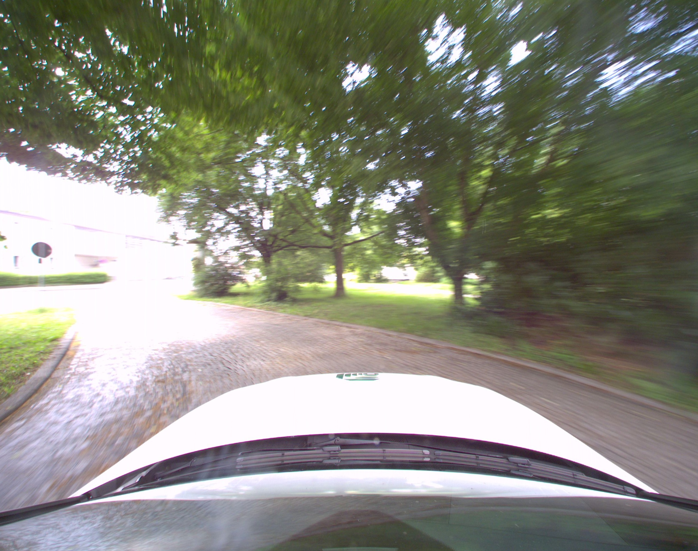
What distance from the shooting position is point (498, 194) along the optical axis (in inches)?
192

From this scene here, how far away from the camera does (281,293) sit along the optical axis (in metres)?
13.1

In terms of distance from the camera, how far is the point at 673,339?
3.32 m

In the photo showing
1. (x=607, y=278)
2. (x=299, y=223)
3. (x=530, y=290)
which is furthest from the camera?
(x=299, y=223)

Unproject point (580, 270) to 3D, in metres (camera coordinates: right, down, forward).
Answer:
(3.80, -0.06, 4.37)

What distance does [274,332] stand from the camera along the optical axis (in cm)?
691

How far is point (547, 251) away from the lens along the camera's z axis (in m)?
4.91

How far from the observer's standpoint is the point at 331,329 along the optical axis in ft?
23.1

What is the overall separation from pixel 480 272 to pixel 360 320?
373 centimetres

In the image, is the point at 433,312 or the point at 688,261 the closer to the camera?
the point at 688,261

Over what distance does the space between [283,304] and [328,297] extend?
143 inches

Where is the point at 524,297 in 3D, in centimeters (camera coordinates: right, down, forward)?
(335, 46, 514)

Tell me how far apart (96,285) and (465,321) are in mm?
41551

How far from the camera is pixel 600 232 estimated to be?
17.9 ft

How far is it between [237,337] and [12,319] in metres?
8.15

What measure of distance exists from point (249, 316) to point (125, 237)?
46707mm

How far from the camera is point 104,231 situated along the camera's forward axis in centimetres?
3815

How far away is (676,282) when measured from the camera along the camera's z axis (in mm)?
3184

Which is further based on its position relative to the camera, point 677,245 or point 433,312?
point 433,312

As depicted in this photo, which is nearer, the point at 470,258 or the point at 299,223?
the point at 470,258

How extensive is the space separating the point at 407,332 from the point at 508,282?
246 centimetres

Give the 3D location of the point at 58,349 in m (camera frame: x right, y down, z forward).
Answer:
(-6.15, 1.55, 5.43)

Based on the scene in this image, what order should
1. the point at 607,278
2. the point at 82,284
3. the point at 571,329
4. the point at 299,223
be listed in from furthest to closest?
the point at 82,284
the point at 299,223
the point at 571,329
the point at 607,278
